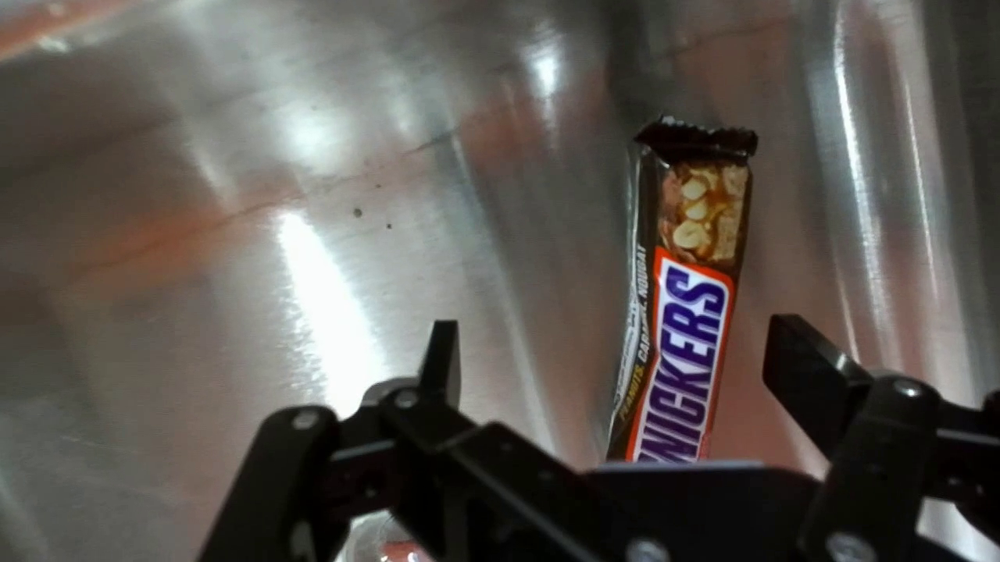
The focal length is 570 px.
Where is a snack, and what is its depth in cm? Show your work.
Pixel: (692, 178)
Edges: (631, 287), (733, 296)
Size in pixels = √((733 - 631)² + (296 - 287)²) = 102 px
True size ≈ 2.9 cm
Distance from the camera = focal length · true size / size in pixels = 570 · 2.9 / 102 = 16.2 cm
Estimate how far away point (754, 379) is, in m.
0.198
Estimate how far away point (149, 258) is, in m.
0.198
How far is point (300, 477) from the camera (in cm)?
9.3
